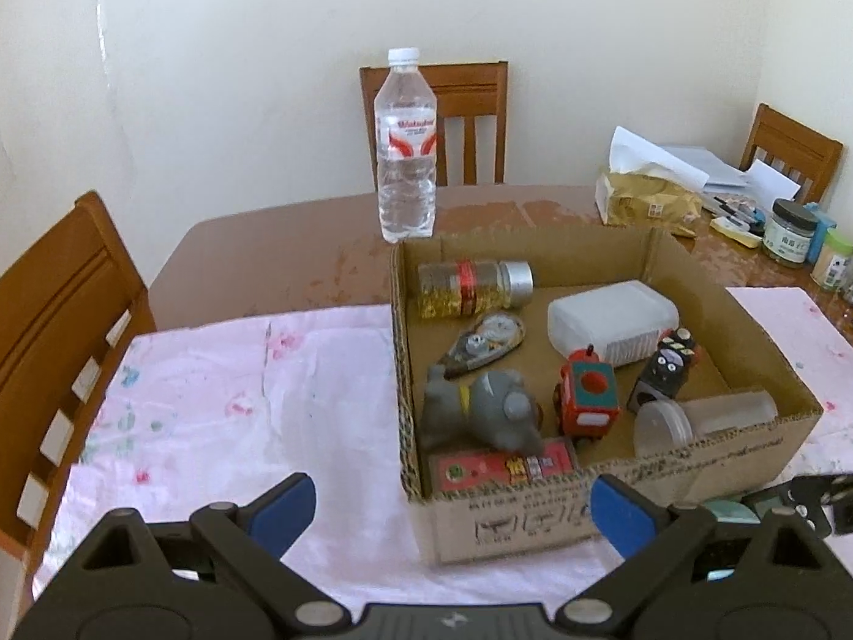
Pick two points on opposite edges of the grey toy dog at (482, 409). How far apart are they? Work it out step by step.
Physical size ≈ 6.4 cm
Endpoints: (424, 406), (537, 413)
Size in the image = √((537 - 424)² + (413 - 406)²) = 113 px
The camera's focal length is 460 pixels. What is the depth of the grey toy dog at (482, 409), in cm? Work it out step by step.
Distance = focal length × physical size / size in the image = 460 × 6.4 / 113 = 26.1 cm
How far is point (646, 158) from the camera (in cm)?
48.6
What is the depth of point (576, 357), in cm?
27.3
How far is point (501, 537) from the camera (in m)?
0.22
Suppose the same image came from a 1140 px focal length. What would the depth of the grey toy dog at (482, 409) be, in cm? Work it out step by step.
Distance = focal length × physical size / size in the image = 1140 × 6.4 / 113 = 64.6 cm
